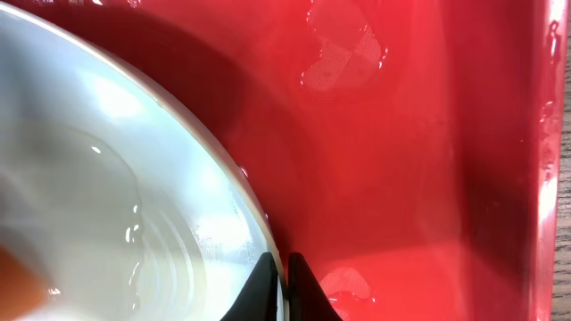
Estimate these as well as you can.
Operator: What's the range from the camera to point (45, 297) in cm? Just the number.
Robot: 11.9
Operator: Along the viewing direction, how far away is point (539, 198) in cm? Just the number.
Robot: 6.3
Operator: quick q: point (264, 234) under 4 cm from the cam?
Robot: no
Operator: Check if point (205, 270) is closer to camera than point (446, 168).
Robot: no
